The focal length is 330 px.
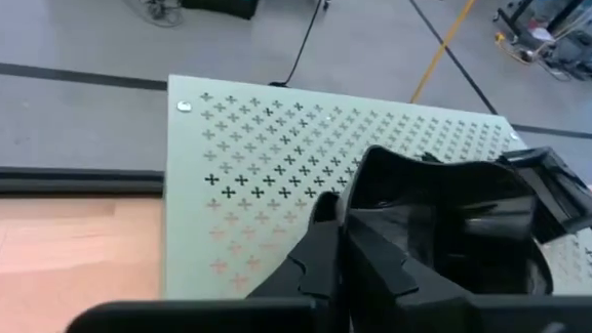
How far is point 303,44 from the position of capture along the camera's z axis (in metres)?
2.226

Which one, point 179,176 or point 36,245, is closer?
point 179,176

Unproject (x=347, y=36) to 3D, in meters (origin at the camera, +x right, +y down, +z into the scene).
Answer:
(0.395, -0.998, 2.537)

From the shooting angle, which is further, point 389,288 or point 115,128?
point 115,128

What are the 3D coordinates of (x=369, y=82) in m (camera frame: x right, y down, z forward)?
(0.498, -0.565, 2.224)

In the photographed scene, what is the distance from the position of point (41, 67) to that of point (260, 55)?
1074 mm

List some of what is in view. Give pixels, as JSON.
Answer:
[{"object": "wavy-edged plate", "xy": [454, 221]}]

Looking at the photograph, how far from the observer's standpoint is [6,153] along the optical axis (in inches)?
45.90

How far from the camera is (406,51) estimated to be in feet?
8.851

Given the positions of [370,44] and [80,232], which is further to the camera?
[370,44]

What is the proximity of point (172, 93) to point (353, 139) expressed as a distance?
0.402ft

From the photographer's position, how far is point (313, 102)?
0.803ft

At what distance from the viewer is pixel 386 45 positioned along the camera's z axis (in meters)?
2.642

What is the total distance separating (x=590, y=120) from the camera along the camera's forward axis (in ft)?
9.945

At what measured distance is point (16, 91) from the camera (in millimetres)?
1335

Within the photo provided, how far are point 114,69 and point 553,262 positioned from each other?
5.824 ft

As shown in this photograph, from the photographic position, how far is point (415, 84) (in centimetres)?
240.8

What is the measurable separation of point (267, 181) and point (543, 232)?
0.609ft
